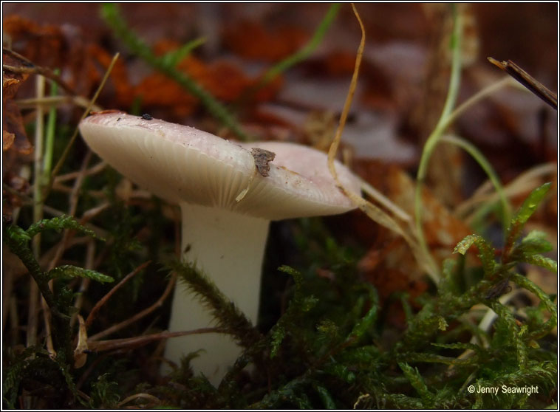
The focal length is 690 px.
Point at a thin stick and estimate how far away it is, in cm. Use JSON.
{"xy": [77, 130], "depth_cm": 12.7}
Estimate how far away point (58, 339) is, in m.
0.115
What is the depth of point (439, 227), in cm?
16.1
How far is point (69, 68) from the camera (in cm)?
15.9
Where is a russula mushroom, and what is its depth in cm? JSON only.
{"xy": [217, 210], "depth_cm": 12.4}
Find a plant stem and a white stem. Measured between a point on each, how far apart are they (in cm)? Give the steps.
Plant stem: pixel (439, 129), depth ~ 14.9 cm
White stem: pixel (228, 272), depth ~ 12.7 cm
Gap in the image plane ~ 5.2 cm
Depth gap = 14.9 - 12.7 = 2.2 cm
Straight-line distance = sqrt(gap in the image plane**2 + depth gap**2) = sqrt(5.2**2 + 2.2**2) = 5.6 cm
